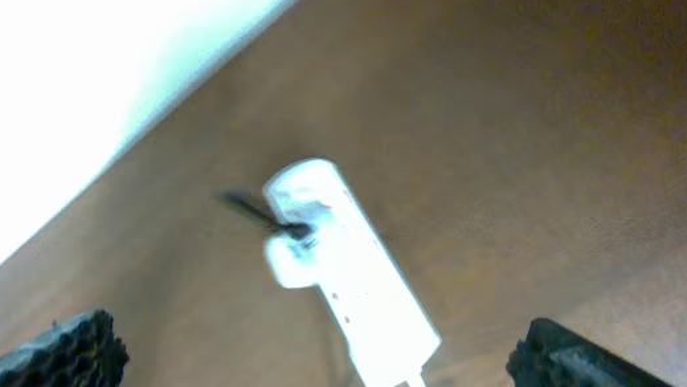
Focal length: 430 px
[INFO] distant one of the spot at (140, 293), the spot at (298, 199): The spot at (140, 293)
[INFO] camera proximity the spot at (605, 62) vs the spot at (328, 53): The spot at (605, 62)
[INFO] the spot at (634, 170) z distance from camera: 35 centimeters
[INFO] the spot at (404, 134) depth (from camera): 43 centimeters
[INFO] camera range to the spot at (418, 314): 37 centimeters
[INFO] distance from the spot at (605, 62) to the spot at (634, 170): 10 centimeters
